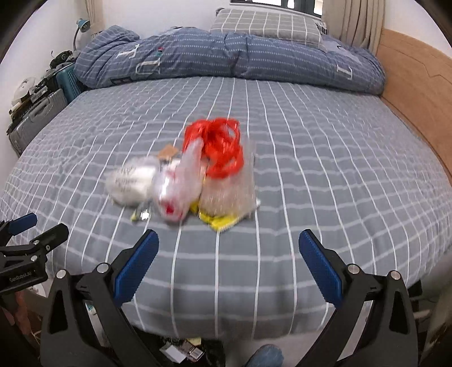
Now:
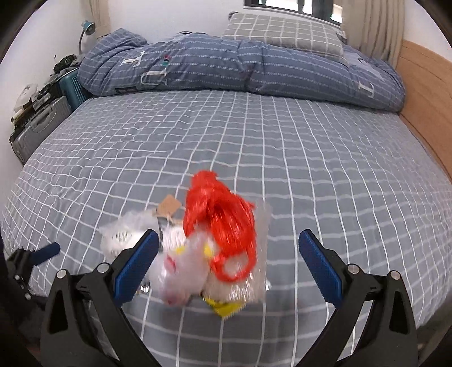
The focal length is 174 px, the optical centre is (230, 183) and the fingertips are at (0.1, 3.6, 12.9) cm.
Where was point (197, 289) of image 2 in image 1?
[194, 194]
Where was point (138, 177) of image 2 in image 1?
[139, 138]
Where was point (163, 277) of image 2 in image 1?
[164, 187]
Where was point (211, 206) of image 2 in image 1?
[206, 132]
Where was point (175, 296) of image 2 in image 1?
[173, 200]
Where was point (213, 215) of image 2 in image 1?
[207, 143]
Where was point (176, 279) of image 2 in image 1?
[175, 185]
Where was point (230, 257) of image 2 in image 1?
[222, 166]
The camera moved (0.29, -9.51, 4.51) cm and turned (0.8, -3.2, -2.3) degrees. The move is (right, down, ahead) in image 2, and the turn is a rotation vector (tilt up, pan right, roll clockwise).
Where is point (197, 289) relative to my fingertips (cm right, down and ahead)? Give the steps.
Same point in image 1: (194, 194)
Lens distortion: too large to triangulate
Depth ≈ 15.3 cm
Right of the camera ≈ -3.4 cm
Down from the camera ≈ 10.8 cm
Offset = (right, down, depth) − fingertips = (-3.4, 10.8, 15.3) − (0.1, 3.6, 12.9) = (-3.5, 7.2, 2.4) cm
Between the fingers? no
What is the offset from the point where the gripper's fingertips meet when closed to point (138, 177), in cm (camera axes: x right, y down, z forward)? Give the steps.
Same point in image 1: (139, 138)
Lens distortion: too large to triangulate
Depth ≈ 31.4 cm
Right of the camera ≈ -18.5 cm
Down from the camera ≈ -1.2 cm
Offset = (right, down, depth) − fingertips = (-18.5, -1.2, 31.4) − (0.1, 3.6, 12.9) = (-18.6, -4.8, 18.5) cm
Between the fingers? no
